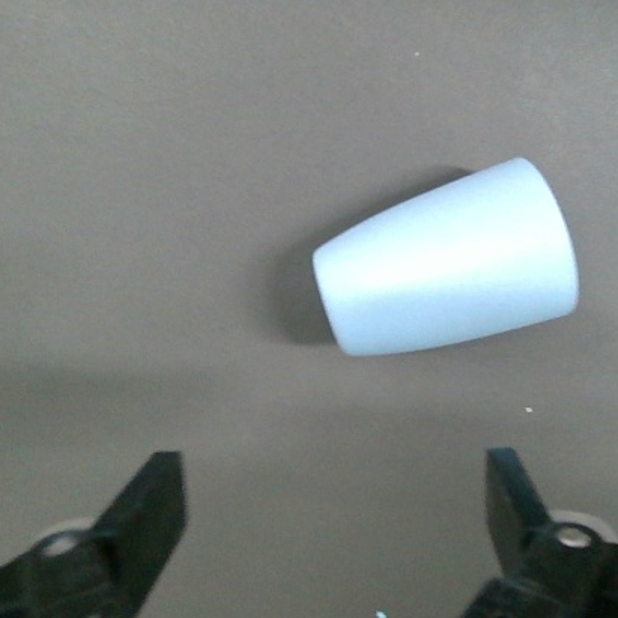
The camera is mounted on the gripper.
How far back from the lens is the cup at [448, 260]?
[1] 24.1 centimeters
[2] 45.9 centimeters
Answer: [1] 24.1 centimeters
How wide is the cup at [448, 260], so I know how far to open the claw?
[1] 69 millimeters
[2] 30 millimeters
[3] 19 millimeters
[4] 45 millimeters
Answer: [1] 69 millimeters
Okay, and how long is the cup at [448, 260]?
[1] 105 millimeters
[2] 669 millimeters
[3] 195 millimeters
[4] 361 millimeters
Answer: [1] 105 millimeters
